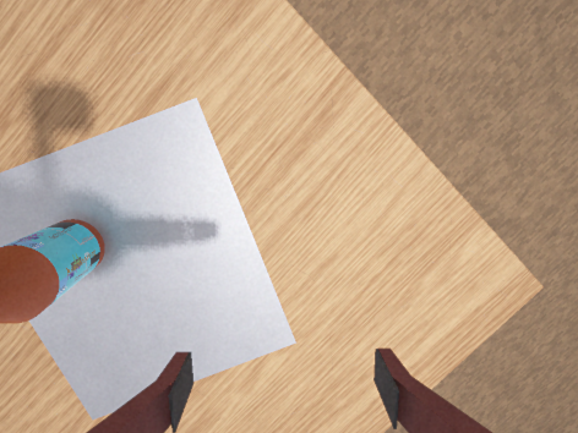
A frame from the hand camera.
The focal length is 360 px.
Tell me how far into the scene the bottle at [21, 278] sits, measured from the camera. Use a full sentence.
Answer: From the lens, the bottle at [21, 278] is about 28 centimetres away.
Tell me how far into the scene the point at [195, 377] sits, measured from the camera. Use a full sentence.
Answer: From the lens, the point at [195, 377] is about 47 centimetres away.
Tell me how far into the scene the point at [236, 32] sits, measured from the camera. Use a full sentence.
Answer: From the lens, the point at [236, 32] is about 40 centimetres away.
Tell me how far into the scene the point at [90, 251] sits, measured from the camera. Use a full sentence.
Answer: From the lens, the point at [90, 251] is about 38 centimetres away.
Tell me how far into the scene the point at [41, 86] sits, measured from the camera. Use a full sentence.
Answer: From the lens, the point at [41, 86] is about 38 centimetres away.
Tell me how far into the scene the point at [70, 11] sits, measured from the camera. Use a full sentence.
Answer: From the lens, the point at [70, 11] is about 38 centimetres away.
